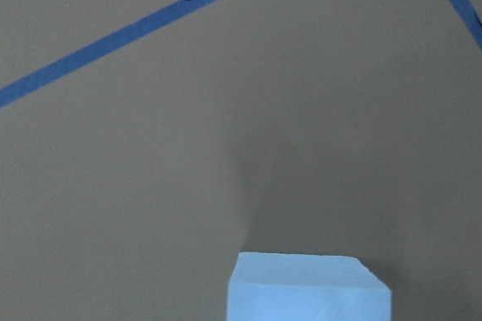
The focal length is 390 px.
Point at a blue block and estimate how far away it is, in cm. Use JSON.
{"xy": [278, 291], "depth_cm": 14.0}
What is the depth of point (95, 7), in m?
0.221
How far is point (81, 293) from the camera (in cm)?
20.3
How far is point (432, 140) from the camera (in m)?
0.210
